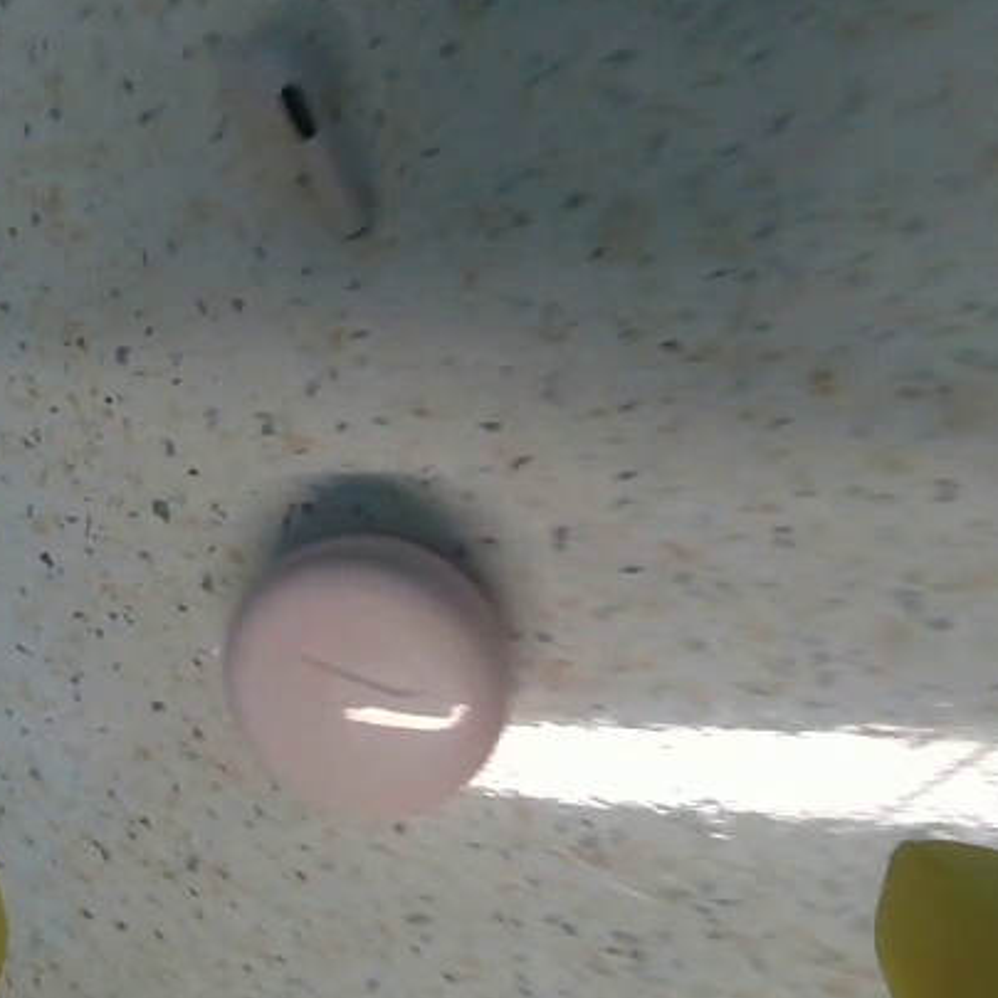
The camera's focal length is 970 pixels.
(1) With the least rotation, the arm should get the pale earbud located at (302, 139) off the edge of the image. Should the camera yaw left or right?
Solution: right
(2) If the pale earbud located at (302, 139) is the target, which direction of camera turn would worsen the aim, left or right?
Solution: right
